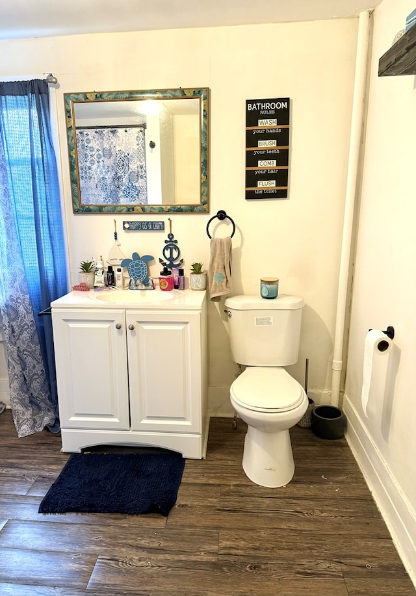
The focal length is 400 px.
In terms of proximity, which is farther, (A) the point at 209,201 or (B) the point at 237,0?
(A) the point at 209,201

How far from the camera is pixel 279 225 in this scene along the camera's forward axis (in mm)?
2377

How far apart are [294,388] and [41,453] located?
1474mm

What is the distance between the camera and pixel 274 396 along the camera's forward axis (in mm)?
1913

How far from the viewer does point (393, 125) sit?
181 centimetres

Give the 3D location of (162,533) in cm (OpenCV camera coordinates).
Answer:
(-19, 101, 169)

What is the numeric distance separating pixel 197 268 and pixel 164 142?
0.76 metres

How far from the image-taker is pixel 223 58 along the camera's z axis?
2.22 metres

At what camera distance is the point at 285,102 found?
2.22 m

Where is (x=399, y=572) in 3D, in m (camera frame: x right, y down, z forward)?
(0.72, 1.03, 1.49)

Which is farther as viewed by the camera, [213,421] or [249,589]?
[213,421]

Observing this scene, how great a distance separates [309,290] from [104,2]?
1.86 m

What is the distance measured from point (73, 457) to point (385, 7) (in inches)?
111

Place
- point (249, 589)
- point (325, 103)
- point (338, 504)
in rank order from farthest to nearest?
point (325, 103)
point (338, 504)
point (249, 589)

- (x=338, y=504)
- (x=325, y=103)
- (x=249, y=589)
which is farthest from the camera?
(x=325, y=103)

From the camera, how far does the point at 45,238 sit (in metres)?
2.43

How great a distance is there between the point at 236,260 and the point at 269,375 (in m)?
0.73

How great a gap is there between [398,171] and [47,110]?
6.33ft

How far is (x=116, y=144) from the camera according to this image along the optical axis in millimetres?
2357

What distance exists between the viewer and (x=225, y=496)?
1909 millimetres

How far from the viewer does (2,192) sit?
7.63 ft

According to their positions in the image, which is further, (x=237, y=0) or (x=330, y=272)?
(x=330, y=272)

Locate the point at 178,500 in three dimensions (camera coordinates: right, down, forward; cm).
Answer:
(-14, 96, 189)
